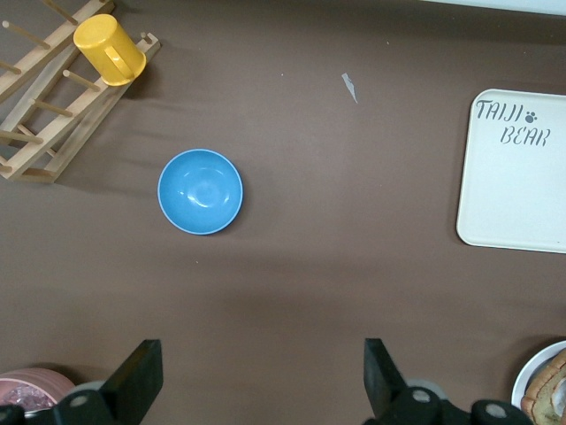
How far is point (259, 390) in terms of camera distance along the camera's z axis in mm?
616

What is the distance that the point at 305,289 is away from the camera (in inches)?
23.70

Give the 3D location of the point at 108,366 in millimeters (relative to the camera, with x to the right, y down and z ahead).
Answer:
(-322, 271, 615)

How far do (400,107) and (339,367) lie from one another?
46.7 cm

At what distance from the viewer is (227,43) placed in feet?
1.880

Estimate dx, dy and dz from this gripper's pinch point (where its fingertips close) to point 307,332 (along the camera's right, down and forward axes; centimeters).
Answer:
(4.8, 14.3, 44.3)

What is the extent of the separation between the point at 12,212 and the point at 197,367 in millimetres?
426

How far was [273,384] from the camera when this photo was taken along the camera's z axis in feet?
2.016

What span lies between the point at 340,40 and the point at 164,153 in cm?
35.6

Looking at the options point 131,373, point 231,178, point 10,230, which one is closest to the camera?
point 131,373

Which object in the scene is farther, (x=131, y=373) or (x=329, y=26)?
(x=329, y=26)

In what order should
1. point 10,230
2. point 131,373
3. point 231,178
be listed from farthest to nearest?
point 10,230 > point 231,178 > point 131,373

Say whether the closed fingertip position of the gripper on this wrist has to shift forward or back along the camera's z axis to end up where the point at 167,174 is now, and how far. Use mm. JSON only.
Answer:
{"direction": "forward", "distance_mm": 379}

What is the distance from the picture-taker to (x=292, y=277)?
0.601 meters

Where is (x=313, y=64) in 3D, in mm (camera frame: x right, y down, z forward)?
(47, -257, 575)

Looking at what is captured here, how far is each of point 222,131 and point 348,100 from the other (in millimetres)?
219

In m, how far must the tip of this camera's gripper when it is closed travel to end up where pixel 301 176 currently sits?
0.445

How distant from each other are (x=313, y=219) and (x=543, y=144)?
41.2 cm

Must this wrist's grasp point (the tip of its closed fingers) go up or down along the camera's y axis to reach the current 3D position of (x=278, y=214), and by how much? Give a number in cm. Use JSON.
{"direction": "up", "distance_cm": 6.6}

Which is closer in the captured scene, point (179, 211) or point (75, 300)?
point (179, 211)

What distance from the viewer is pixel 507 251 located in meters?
0.595

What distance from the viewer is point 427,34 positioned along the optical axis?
57.0 cm

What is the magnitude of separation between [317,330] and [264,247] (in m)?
0.176

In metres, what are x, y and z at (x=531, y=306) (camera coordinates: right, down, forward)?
(0.435, 0.160, 0.601)

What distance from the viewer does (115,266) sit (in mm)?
602

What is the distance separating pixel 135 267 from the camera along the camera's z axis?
601 mm
